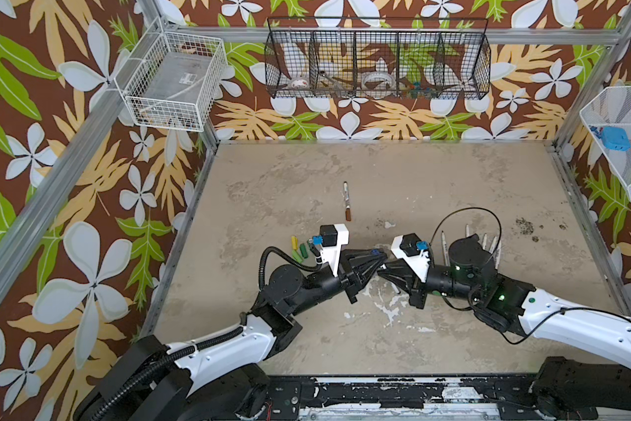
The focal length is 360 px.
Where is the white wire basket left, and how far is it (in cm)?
(173, 82), 86.9 cm
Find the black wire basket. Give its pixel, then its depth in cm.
(356, 57), 98.3 cm
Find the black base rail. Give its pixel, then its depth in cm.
(463, 398), 76.6 cm
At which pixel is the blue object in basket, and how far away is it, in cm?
(614, 138), 87.3 cm
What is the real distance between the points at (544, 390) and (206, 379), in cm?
57.5
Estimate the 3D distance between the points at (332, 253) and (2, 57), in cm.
58.0
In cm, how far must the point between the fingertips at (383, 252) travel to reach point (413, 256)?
9.4
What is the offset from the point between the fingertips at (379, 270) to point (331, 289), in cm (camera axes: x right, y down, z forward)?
-9.0, 1.6, -7.0
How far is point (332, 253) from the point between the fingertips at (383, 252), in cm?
11.5
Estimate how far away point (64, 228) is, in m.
0.65
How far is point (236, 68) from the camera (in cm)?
104.1
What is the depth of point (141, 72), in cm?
81.9
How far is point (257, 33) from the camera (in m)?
0.94
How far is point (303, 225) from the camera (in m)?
1.03
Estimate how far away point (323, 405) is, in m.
0.75
